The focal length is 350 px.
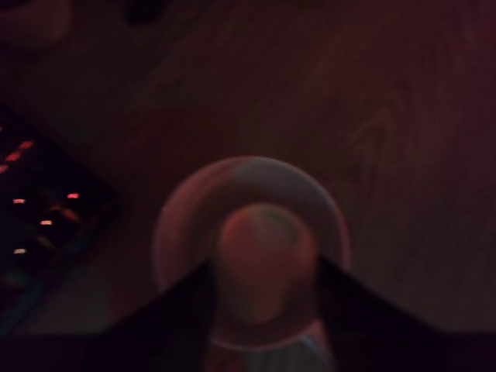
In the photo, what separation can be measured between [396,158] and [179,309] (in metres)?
0.226

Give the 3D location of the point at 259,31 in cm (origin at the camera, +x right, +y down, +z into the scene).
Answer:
(1.0, -13.3, 30.3)

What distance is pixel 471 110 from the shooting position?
11.31 inches

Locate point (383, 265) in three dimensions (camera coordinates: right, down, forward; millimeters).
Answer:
(93, 55, 241)

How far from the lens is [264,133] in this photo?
10.61 inches

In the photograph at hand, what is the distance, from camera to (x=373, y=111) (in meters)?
0.282

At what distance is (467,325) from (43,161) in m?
0.288

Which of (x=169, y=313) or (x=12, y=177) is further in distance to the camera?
(x=12, y=177)

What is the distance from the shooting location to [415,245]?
24.7 cm

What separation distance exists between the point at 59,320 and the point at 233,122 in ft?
0.579

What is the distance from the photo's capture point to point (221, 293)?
0.407 feet

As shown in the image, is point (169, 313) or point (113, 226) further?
point (113, 226)

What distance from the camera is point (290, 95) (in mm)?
283

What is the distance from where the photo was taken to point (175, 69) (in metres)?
0.285

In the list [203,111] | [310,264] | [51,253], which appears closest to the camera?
[310,264]

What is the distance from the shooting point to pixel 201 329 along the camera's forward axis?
11.0 cm

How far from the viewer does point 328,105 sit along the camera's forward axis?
0.282 metres

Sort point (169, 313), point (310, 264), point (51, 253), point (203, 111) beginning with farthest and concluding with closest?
point (203, 111)
point (51, 253)
point (310, 264)
point (169, 313)

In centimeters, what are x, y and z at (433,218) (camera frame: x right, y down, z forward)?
(13.4, 2.3, 25.4)

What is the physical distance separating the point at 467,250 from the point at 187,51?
0.259m

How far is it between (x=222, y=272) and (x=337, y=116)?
194 millimetres

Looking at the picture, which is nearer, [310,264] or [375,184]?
[310,264]

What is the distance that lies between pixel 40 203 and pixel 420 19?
33.9 cm
